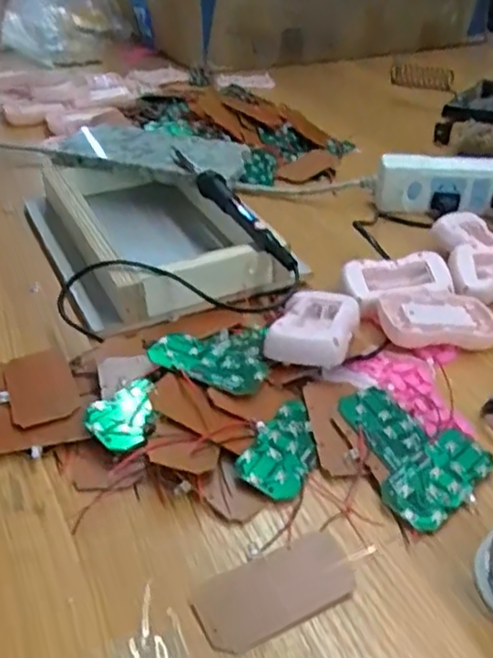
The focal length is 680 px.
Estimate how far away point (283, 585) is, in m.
0.317
